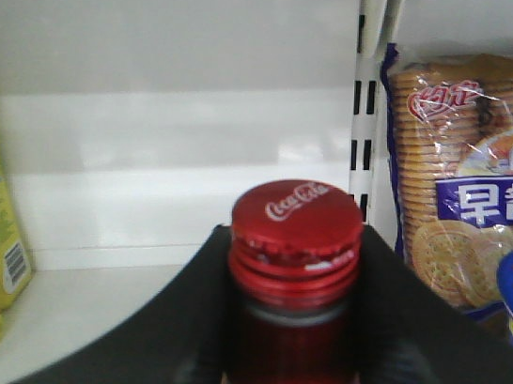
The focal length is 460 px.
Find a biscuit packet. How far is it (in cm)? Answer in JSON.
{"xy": [490, 132], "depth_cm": 29.6}
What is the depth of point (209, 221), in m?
0.392
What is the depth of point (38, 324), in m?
0.335
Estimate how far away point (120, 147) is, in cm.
36.0
